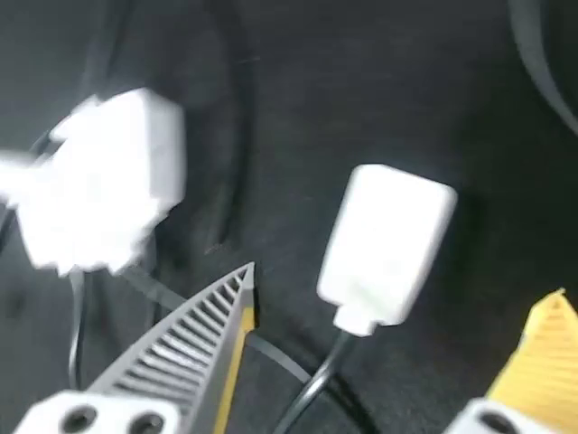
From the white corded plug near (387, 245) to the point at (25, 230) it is 18.1 cm.
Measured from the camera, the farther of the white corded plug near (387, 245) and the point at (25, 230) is the point at (25, 230).
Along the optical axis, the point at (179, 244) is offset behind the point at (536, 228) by 6.1 cm.
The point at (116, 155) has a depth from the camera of 18.8 cm.
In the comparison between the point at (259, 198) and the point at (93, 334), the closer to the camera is the point at (259, 198).
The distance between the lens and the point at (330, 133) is 17.7 cm.
